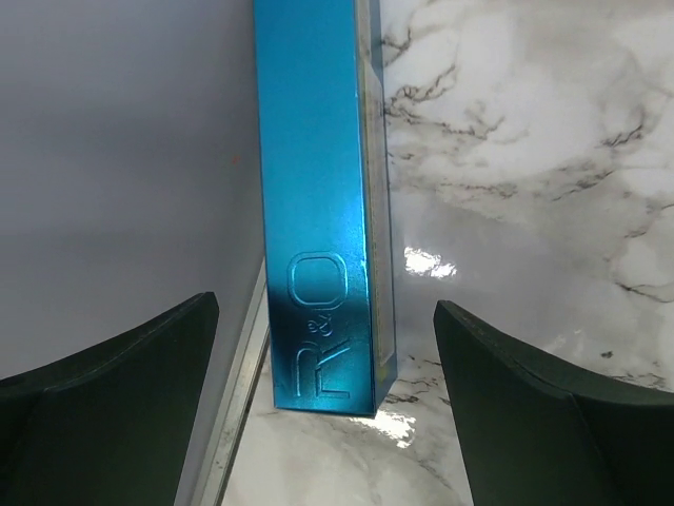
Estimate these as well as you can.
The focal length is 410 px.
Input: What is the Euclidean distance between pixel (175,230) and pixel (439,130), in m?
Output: About 0.123 m.
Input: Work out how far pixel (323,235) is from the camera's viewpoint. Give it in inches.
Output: About 5.9 in.
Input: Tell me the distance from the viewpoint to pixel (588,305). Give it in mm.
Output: About 166 mm.
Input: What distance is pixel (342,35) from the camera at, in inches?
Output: About 5.8 in.
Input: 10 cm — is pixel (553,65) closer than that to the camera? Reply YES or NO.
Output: NO.
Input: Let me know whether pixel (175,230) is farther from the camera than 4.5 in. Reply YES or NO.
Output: YES.
